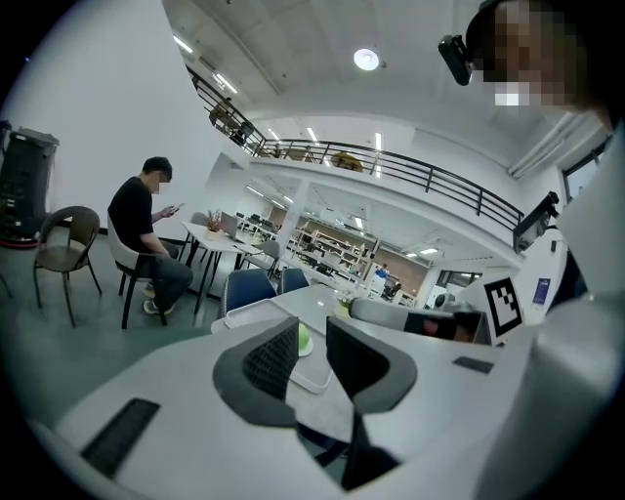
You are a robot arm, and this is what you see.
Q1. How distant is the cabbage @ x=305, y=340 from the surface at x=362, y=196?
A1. approximately 10.0 feet

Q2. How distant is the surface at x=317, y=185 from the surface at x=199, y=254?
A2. approximately 9.8 feet

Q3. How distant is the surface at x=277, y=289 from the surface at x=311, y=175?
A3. approximately 10.3 feet

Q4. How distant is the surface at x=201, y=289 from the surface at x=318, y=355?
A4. approximately 4.4 feet

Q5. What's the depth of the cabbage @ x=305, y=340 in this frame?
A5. approximately 1.4 feet

